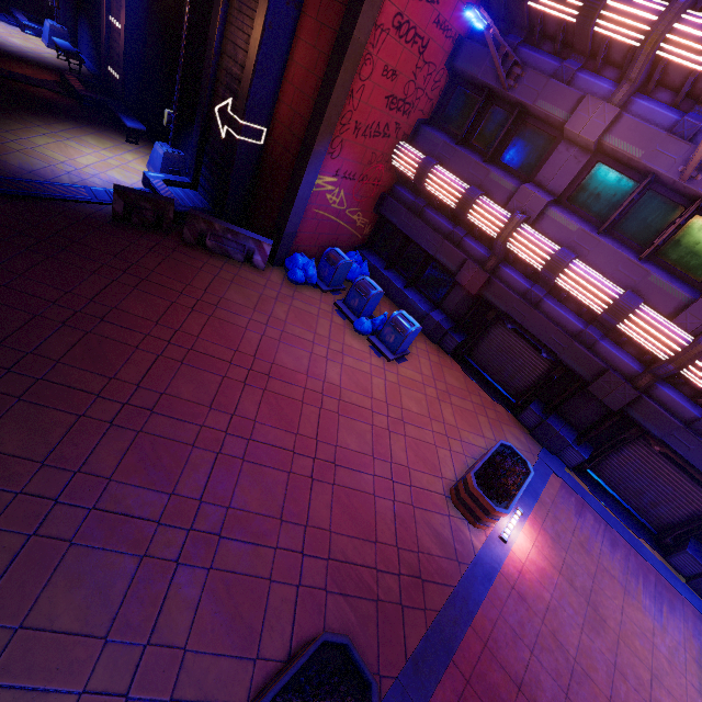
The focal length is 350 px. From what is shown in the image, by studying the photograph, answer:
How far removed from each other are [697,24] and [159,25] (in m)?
16.5

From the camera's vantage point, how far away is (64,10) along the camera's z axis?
17.7m

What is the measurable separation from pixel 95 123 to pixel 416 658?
62.9 feet

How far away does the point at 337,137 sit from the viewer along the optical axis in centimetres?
988

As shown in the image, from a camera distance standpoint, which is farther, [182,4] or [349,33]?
[182,4]

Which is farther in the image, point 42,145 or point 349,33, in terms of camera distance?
point 42,145

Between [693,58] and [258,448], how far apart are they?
1160 centimetres

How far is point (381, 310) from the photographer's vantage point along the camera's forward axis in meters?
12.7

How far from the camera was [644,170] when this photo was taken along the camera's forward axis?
838cm

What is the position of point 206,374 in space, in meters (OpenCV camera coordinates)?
(-3.00, 0.49, 7.31)

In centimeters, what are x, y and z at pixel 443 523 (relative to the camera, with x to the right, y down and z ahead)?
(190, 354, 720)

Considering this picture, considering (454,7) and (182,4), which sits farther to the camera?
(182,4)

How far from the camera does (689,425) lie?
344 inches

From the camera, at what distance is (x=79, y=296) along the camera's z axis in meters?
7.34

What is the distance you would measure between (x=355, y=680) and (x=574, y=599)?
223 inches

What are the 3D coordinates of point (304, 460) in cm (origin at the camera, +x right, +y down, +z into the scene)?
(-91, 213, 685)

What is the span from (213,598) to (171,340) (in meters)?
4.97

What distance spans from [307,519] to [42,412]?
4.52m

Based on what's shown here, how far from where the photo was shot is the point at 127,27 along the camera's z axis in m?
13.5

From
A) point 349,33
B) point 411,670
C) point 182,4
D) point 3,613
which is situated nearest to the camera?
point 3,613

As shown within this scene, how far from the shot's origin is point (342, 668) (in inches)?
162

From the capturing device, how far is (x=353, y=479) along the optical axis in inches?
276

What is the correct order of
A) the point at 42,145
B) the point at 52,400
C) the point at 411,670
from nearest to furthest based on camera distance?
the point at 411,670 → the point at 52,400 → the point at 42,145
